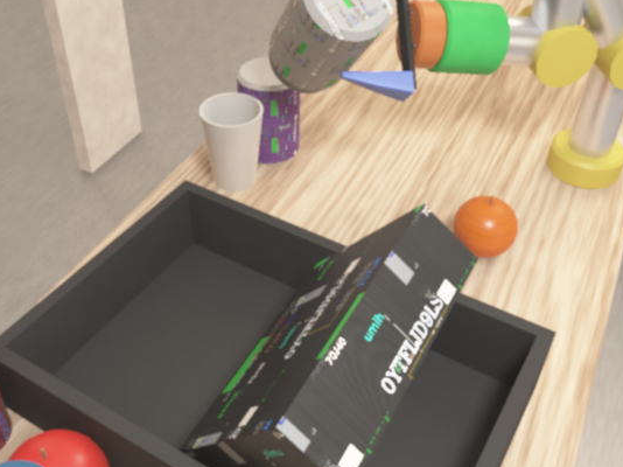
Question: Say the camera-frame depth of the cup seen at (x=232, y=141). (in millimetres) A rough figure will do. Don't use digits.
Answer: Seven hundred ninety-one millimetres

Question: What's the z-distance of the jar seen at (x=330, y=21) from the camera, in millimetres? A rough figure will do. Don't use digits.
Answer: Six hundred twenty-two millimetres

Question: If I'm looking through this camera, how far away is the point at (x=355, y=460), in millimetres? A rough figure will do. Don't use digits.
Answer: Four hundred thirty-nine millimetres

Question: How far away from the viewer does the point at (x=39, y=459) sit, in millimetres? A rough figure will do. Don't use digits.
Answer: Five hundred seven millimetres

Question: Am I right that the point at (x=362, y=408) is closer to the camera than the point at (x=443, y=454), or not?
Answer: Yes

